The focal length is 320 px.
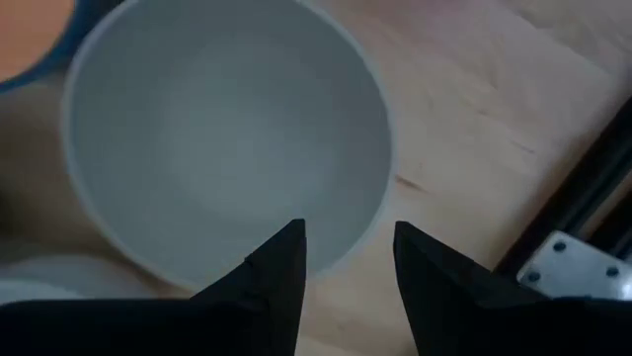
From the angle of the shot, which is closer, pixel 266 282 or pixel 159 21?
pixel 266 282

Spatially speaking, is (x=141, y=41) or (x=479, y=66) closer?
(x=141, y=41)

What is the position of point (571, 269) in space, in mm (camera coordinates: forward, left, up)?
(257, -207, -72)

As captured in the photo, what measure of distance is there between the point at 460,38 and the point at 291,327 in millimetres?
213

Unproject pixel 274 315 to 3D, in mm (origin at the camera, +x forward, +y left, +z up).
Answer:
(62, 8, -26)

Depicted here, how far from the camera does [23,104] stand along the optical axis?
215 mm

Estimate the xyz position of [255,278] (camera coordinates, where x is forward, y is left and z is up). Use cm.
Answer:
(6.6, 1.3, -2.0)

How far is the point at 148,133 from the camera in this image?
224mm

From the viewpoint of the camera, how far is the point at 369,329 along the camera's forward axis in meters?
0.301

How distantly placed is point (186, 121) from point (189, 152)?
0.023 meters

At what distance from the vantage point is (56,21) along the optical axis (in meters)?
0.190

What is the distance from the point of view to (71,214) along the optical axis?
0.245 meters

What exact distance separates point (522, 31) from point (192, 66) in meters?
0.223

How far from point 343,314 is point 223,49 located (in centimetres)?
24.1

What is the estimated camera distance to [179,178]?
23.9cm

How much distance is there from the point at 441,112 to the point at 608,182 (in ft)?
0.471

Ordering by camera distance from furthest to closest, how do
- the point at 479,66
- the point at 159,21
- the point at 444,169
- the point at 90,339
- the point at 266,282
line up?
the point at 444,169
the point at 479,66
the point at 159,21
the point at 266,282
the point at 90,339

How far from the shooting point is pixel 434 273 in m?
0.072

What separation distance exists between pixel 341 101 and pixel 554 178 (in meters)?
0.183

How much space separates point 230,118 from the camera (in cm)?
22.4

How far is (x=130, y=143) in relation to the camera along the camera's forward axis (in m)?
0.214

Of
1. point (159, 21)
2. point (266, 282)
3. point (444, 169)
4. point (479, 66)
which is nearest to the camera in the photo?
point (266, 282)

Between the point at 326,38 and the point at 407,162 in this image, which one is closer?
the point at 326,38
